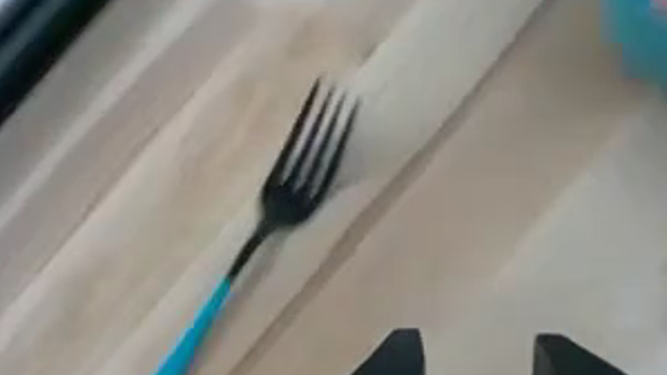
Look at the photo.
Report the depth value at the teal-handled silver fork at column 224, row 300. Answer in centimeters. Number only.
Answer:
27.0
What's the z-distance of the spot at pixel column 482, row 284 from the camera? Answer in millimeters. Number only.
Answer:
251
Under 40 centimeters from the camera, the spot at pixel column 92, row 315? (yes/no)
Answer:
Yes
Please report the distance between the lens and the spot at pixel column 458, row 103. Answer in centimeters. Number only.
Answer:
26.6
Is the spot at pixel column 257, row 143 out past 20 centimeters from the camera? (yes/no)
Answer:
Yes
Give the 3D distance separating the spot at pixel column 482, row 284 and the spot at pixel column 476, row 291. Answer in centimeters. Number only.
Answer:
0.3
